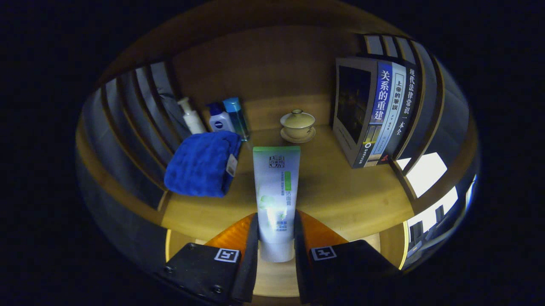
depth check: pixel column 262, row 126 vs pixel column 305, row 246, which is farther Pixel column 262, row 126
depth check: pixel column 230, row 78 vs pixel column 308, row 247, which is farther Pixel column 230, row 78
depth check: pixel column 179, row 158 vs pixel column 218, row 89, which is farther Pixel column 218, row 89
How far are pixel column 230, row 78 and pixel column 234, row 73 from each other? Round it. Approximately 2 cm
Please tell me the depth of pixel column 234, row 73 as seen from the camera. Round it. Approximately 33 cm
dist pixel column 262, row 126 to pixel column 179, row 158? Round it. Approximately 30 cm
